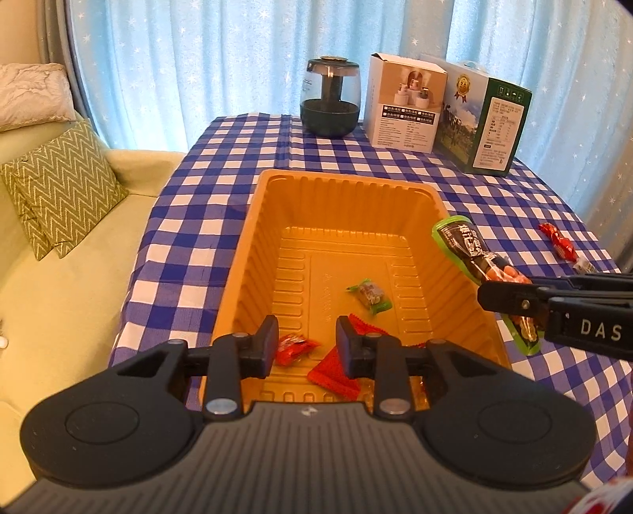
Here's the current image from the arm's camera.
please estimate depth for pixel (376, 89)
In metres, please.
Around 0.503 m.
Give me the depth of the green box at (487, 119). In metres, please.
Around 0.433 m.
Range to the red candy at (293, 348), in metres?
Around 0.236 m.
